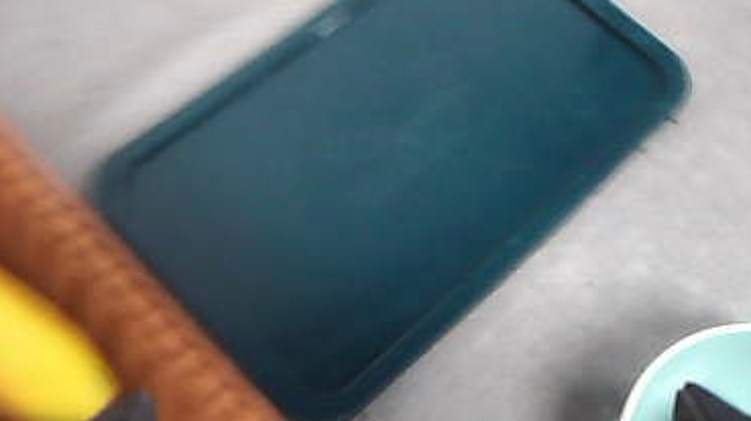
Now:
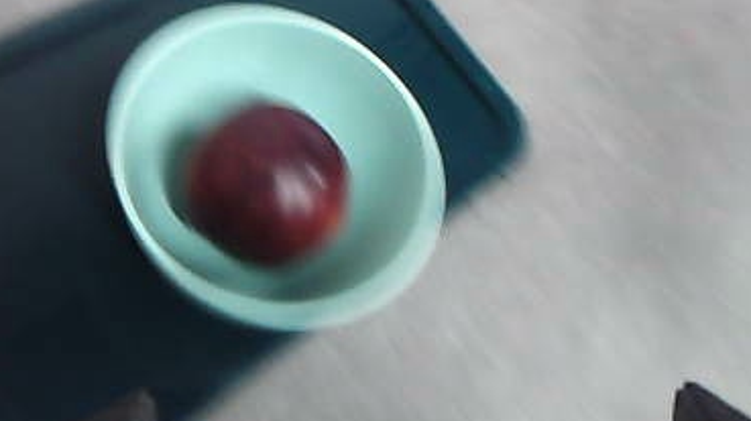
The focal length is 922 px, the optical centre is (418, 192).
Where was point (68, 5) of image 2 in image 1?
[271, 44]
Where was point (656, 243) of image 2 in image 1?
out of view
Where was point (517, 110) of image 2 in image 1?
[677, 58]
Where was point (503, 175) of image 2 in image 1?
[671, 119]
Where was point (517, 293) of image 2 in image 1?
[702, 224]
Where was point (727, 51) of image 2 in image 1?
out of view
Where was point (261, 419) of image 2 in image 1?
[476, 358]
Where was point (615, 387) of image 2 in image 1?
out of view
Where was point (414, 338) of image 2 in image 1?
[605, 275]
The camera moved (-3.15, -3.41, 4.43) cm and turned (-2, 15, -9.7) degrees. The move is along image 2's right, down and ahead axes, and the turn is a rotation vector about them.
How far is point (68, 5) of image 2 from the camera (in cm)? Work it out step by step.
Match in image 1: (271, 44)
Lens distortion: small
Corrected for the turn = (271, 44) rotated by (2, -15, 9.7) degrees = (39, -48)
Shift in y = -48 - 5 = -53 px
Pixels from centre = -48 - 192 = -240 px
Depth = (focal length · move down - pixels from centre · move ahead) / shift = (922 · (-3.41) - (-240) · 4.43) / (-53) = (-3144.02 - (-1063.2)) / (-53) = -2080.82 / (-53) = 39.3 cm
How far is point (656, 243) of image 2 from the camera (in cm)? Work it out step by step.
Match in image 1: out of view, so can't triangulate
Estimated depth ≈ 46.1 cm
